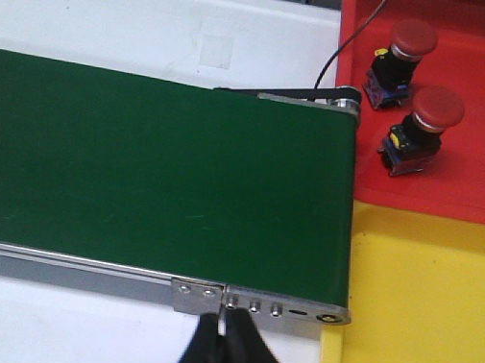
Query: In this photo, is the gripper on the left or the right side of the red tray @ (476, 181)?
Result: left
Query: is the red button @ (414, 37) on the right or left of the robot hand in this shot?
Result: right
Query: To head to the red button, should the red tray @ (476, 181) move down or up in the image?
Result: up
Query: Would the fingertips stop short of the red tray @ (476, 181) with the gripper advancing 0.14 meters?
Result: yes
